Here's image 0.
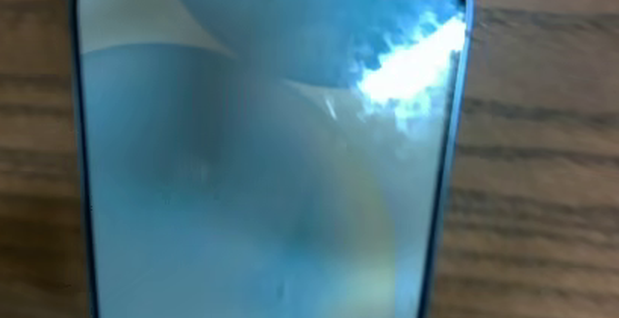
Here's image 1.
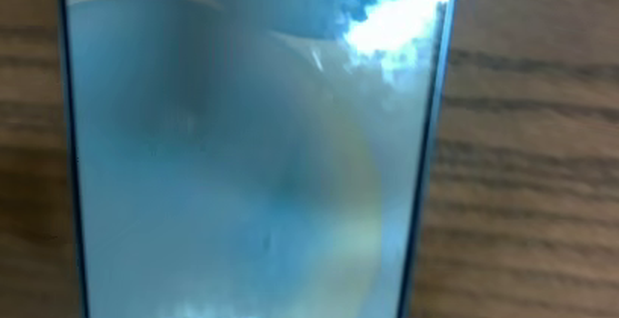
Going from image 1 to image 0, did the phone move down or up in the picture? down
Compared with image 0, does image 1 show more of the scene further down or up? down
